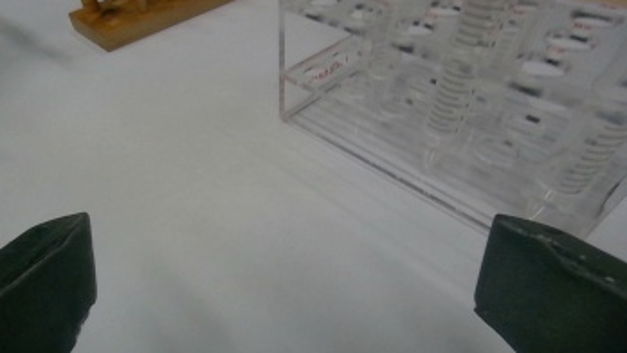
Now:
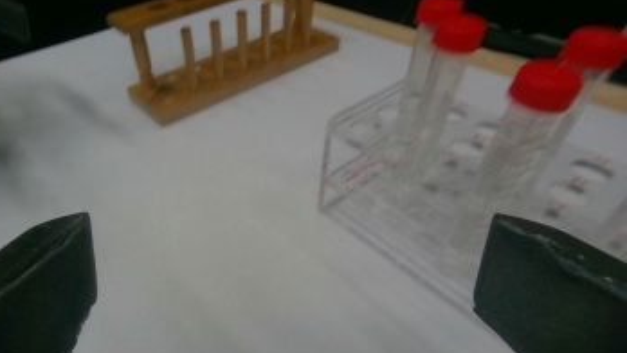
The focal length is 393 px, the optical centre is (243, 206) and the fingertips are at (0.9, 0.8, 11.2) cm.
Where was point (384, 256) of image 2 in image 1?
[359, 160]
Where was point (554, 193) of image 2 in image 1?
[554, 42]
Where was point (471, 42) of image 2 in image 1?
out of view
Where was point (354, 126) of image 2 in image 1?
[313, 0]
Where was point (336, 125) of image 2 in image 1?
out of view
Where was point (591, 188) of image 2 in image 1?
[597, 35]
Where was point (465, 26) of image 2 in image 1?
out of view
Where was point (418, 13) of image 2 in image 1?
out of view
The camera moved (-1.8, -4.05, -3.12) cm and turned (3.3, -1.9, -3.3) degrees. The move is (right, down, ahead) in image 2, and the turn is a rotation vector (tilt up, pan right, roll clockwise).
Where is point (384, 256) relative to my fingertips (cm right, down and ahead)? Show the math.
In image 1: (359, 160)
Lens distortion: small
Without the rotation = (359, 160) rotated by (-3.3, 1.9, 3.3) degrees = (375, 190)
Disparity in y = 190 - 256 = -66 px
Pixels from centre = 190 - 206 = -16 px
Depth = (focal length * move down - pixels from centre * move ahead) / disparity = (393 * (-4.05) - (-16) * (-3.12)) / (-66) = (-1591.65 - 49.92) / (-66) = -1641.57 / (-66) = 24.9 cm
Right of the camera = (x - centre x) * depth / focal length = (384 - 243) * 24.9 / 393 = 8.9 cm
Down from the camera = (y - centre y) * depth / focal length = (256 - 206) * 24.9 / 393 = 3.2 cm
From the fingertips = (right, down, depth) - fingertips = (8.9, 3.2, 24.9) - (0.9, 0.8, 11.2) = (8.0, 2.4, 13.7) cm
Between the fingers? no
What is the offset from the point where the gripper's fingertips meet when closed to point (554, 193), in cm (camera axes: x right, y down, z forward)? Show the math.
In image 1: (554, 42)
Lens distortion: small
Without the rotation = (554, 42) rotated by (-3.3, 1.9, 3.3) degrees = (577, 82)
Disparity in y = 82 - 193 = -111 px
Pixels from centre = 82 - 206 = -124 px
Depth = (focal length * move down - pixels from centre * move ahead) / disparity = (393 * (-4.05) - (-124) * (-3.12)) / (-111) = (-1591.65 - 386.88) / (-111) = -1978.53 / (-111) = 17.8 cm
Right of the camera ≈ 14.3 cm
Down from the camera ≈ -0.6 cm
From the fingertips = (right, down, depth) - fingertips = (14.3, -0.6, 17.8) - (0.9, 0.8, 11.2) = (13.4, -1.4, 6.6) cm
Between the fingers? no
